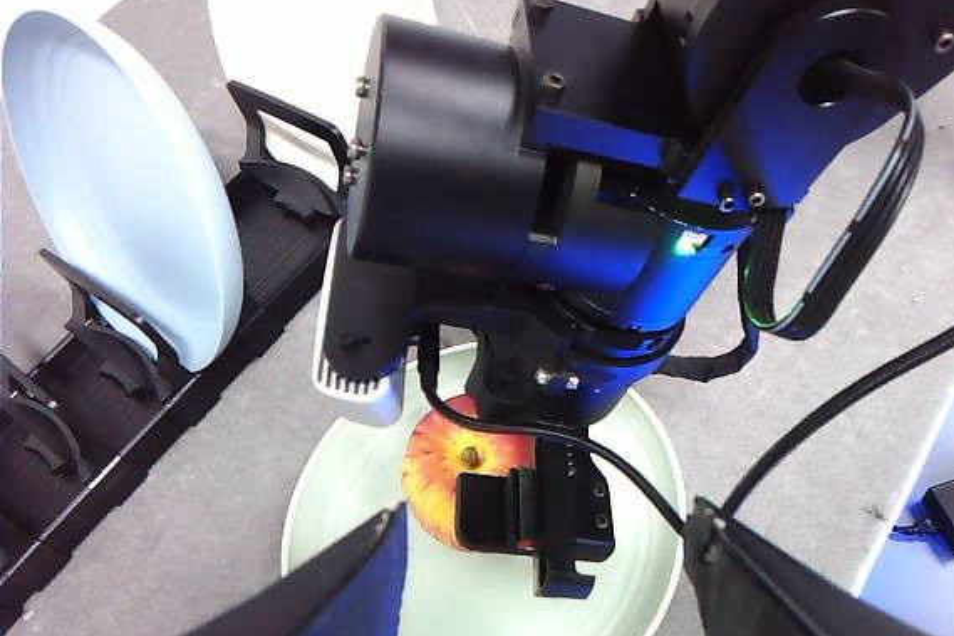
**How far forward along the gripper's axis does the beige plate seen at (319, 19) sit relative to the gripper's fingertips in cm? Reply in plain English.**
41.0 cm.

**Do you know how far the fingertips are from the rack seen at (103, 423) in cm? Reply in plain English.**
roughly 41.2 cm

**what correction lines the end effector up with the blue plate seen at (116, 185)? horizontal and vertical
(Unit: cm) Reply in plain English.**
25.2 cm to the left and 1.8 cm up, roughly.

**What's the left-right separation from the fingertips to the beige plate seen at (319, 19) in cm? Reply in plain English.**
I'd say 14.3 cm to the left.

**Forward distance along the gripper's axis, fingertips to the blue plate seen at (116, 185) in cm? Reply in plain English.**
The blue plate seen at (116, 185) is 34.0 cm ahead.

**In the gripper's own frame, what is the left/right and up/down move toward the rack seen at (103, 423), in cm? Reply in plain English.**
To line the gripper up with the rack seen at (103, 423) in its own frame, it should move 26.2 cm to the left and 11.4 cm down.

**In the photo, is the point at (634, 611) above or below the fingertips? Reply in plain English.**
In the photo, the point at (634, 611) is below the fingertips.

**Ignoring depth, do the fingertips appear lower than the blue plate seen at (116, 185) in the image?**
Yes.

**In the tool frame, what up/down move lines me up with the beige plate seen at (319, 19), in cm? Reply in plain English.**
The up/down offset of the beige plate seen at (319, 19) from the tool axis, in gripper coordinates, is 11.1 cm up.

